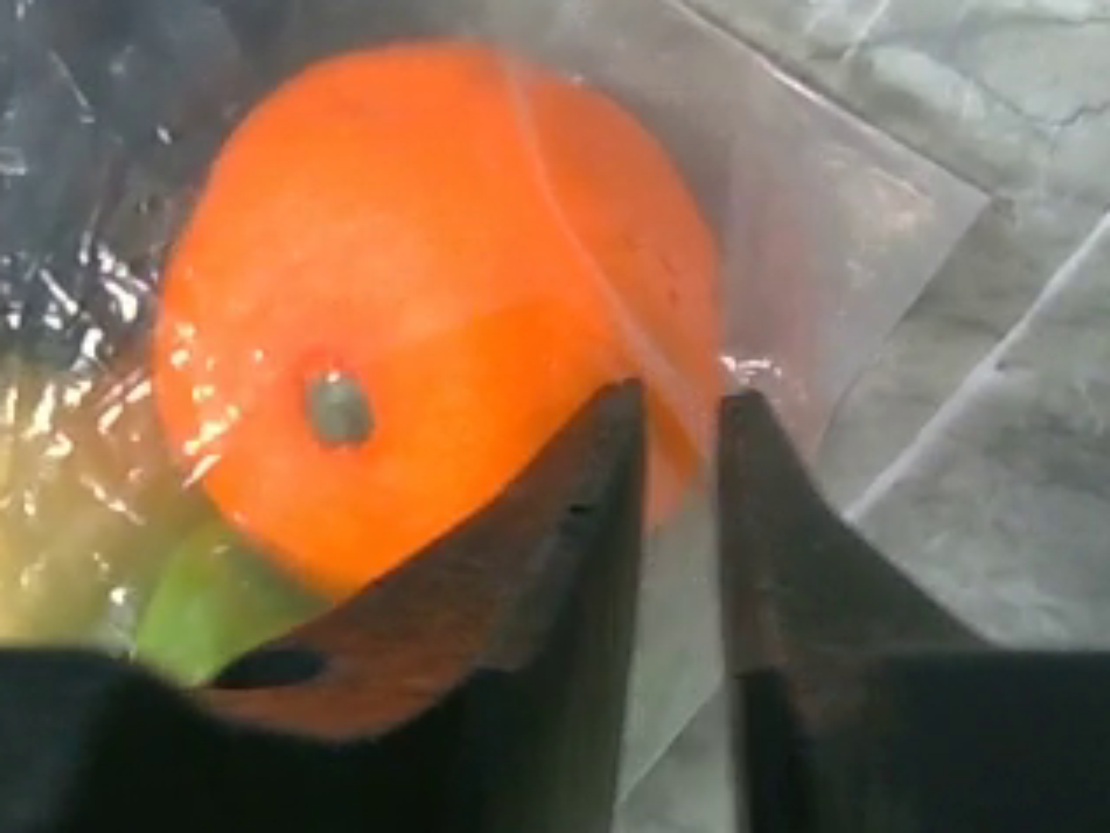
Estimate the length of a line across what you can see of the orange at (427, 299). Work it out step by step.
Real size ≈ 6.7 cm
Opposite edges: (151, 385), (703, 215)
Size in pixels = sqrt((703 - 151)^2 + (385 - 215)^2) = 578 px
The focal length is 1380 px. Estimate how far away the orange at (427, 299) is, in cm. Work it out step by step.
Depth = focal length * real size / size in pixels = 1380 * 6.7 / 578 = 16.0 cm
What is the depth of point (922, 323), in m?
0.190
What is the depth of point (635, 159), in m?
0.170
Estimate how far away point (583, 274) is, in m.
0.151
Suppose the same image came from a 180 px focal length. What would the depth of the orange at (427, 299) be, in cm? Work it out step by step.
Depth = focal length * real size / size in pixels = 180 * 6.7 / 578 = 2.1 cm
